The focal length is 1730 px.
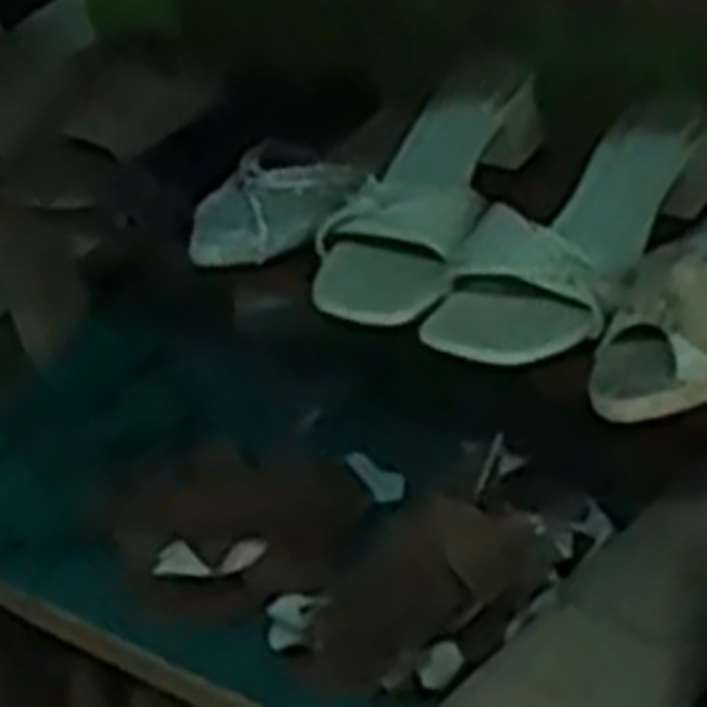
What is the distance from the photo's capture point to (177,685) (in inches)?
43.99

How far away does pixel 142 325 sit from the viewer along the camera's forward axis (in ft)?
4.512

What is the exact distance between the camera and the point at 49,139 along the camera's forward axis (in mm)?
1140

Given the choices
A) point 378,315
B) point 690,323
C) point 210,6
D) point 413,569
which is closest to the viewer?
point 690,323

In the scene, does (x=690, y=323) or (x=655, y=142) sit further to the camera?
(x=655, y=142)

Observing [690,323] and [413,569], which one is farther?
[413,569]

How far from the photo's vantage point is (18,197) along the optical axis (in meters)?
1.129

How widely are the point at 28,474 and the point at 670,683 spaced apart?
1.657 feet

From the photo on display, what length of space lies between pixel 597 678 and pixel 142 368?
479 millimetres

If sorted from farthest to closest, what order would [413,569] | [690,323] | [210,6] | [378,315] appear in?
[210,6]
[413,569]
[378,315]
[690,323]

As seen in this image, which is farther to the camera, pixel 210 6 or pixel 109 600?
pixel 210 6

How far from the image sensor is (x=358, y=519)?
3.914 ft

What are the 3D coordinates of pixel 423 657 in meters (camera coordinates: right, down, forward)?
(0.042, 0.184, 1.058)

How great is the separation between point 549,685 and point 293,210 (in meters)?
0.313

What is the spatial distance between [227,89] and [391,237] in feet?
0.794

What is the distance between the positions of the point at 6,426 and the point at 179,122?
0.351 metres

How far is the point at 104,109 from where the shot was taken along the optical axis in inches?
45.40

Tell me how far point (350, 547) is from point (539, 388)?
7.67 inches

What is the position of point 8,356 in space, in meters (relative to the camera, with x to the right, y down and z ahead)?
(-0.278, 0.002, 1.386)

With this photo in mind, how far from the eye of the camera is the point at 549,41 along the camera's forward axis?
105.0cm

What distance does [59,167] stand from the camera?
3.752ft

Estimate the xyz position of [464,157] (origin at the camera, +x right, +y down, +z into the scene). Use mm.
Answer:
(66, -117, 1027)

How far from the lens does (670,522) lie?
1042 millimetres
